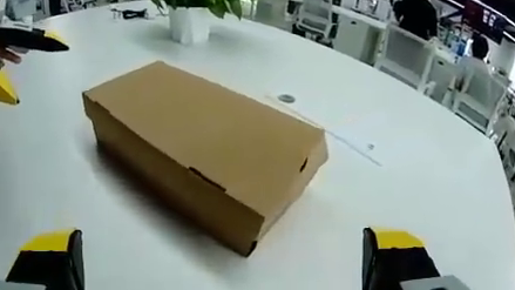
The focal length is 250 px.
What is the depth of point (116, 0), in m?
5.066
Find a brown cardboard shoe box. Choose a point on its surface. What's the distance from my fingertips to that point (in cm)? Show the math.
Where the fingertips would meet: at (242, 225), depth ~ 12.8 cm
Brown cardboard shoe box: at (226, 157), depth ~ 23.7 cm
Forward = object depth - fingertip depth = 23.7 - 12.8 = 10.9 cm
Right of the fingertips ~ -0.6 cm
Down from the fingertips ~ -2.3 cm
Total distance = sqrt(forward**2 + right**2 + down**2) = sqrt(10.9**2 + (-0.6)**2 + (-2.3)**2) = 11.2 cm
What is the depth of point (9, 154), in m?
0.315
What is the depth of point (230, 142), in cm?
25.6
